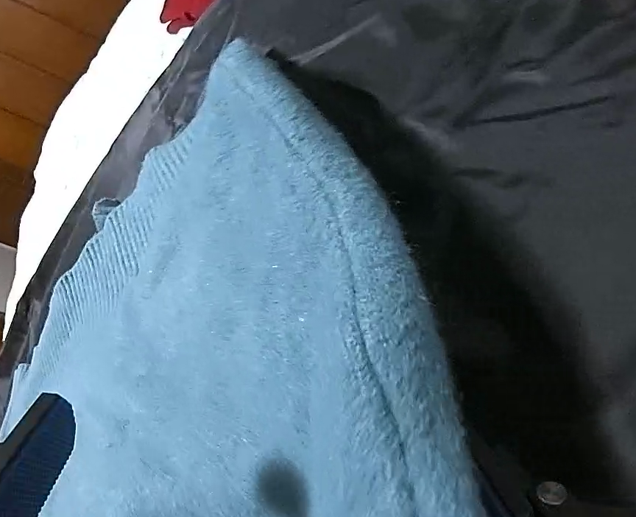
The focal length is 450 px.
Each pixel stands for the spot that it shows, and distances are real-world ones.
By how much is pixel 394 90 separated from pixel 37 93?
3335mm

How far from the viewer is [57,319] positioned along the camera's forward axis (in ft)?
1.017

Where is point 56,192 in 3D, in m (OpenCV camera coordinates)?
(-0.794, -0.210, 1.212)

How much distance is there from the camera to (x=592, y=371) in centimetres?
9.1

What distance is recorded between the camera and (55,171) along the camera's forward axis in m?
1.289

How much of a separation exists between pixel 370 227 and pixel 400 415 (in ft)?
0.161

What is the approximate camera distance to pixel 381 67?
18.0 centimetres

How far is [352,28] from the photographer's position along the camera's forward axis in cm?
20.2

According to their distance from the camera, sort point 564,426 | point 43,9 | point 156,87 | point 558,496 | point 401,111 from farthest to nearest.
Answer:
point 43,9 → point 156,87 → point 401,111 → point 564,426 → point 558,496

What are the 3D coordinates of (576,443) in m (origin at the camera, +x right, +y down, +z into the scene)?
(0.063, 0.042, 0.088)

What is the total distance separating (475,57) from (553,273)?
84 mm

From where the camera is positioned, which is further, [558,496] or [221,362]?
[221,362]

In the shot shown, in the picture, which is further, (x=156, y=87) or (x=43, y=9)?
(x=43, y=9)

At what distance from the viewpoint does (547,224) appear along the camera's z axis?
0.367 feet

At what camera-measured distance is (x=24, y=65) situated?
2458mm

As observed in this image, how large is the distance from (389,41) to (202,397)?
16.8cm

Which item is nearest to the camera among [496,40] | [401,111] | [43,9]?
[496,40]

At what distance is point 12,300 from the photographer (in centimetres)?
101.2

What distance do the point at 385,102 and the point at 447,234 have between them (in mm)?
67

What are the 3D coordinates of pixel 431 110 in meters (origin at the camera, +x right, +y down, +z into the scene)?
(0.042, -0.052, 0.153)

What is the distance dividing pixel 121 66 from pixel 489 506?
148.4 cm

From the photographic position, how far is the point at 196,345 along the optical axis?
7.06 inches

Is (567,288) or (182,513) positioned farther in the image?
(182,513)
